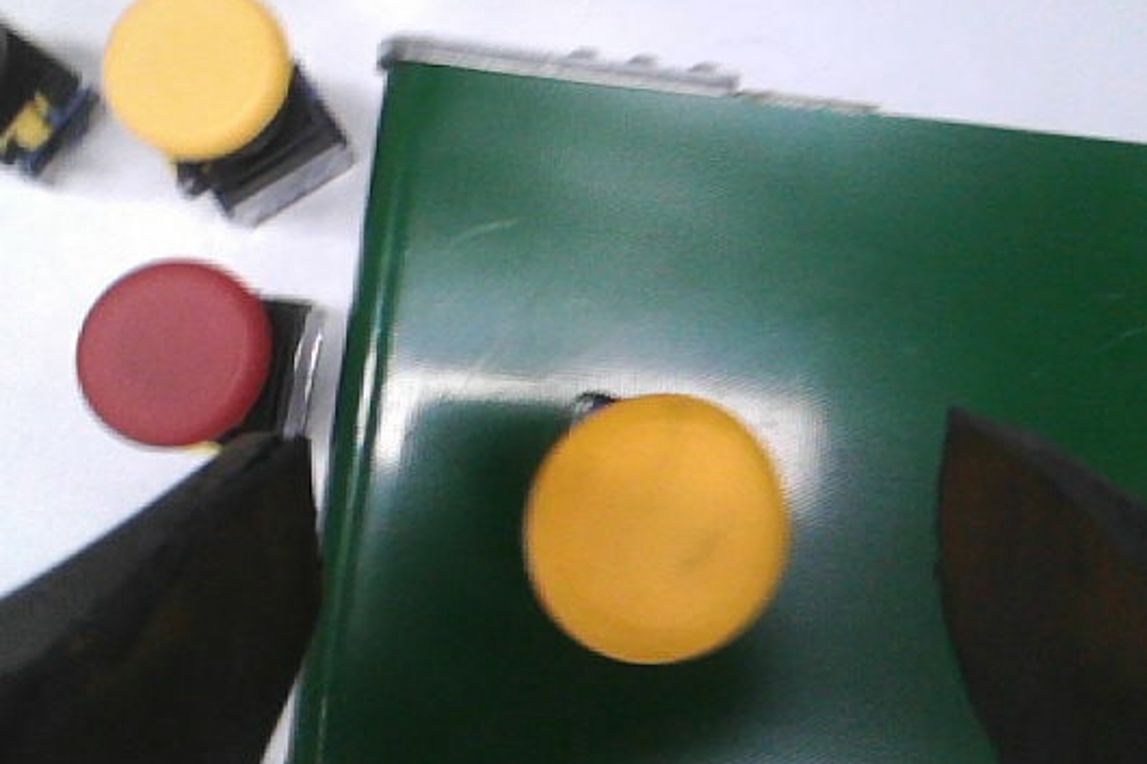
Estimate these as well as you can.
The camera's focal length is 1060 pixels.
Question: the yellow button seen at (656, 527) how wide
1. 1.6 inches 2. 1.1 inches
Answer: 1

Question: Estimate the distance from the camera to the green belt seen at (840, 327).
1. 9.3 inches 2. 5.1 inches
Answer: 1

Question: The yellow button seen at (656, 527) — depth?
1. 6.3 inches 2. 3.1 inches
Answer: 1

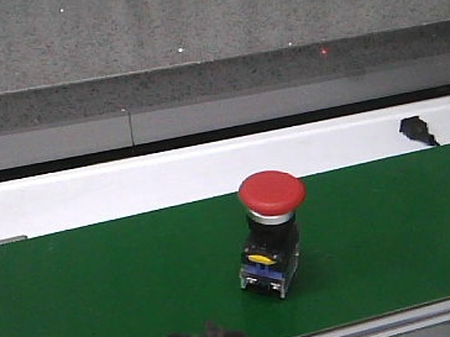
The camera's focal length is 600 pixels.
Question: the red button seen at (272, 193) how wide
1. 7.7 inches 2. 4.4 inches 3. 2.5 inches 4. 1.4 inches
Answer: 4

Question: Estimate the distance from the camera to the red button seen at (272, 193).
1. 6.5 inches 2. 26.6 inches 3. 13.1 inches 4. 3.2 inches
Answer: 3

